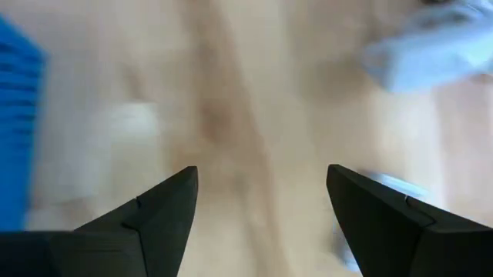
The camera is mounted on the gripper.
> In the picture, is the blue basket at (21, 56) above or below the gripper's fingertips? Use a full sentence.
In the picture, the blue basket at (21, 56) is above the gripper's fingertips.
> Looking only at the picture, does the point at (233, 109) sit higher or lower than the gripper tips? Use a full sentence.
In the picture, the point at (233, 109) appears higher than the gripper tips.
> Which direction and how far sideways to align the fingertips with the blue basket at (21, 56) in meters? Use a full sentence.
The lateral move that lines the hand up with the blue basket at (21, 56) is 0.117m left.
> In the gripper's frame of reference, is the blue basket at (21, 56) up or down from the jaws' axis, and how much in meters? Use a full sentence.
According to the wrist camera, the blue basket at (21, 56) sits relative to the claw's center line at 0.049m up.
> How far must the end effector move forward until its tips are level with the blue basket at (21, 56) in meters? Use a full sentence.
Projected onto the approach axis, the distance from the fingertips to the blue basket at (21, 56) comes to 0.028m.
